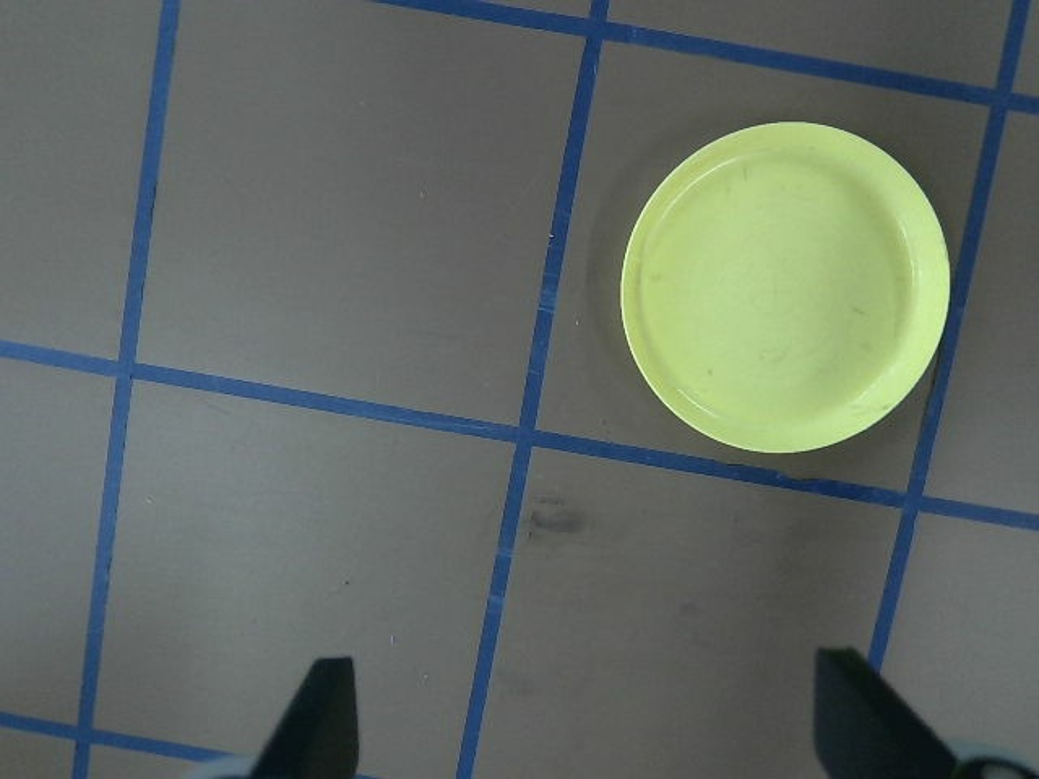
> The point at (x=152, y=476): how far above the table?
Its height is 0 mm.
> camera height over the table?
The camera is at 442 mm.
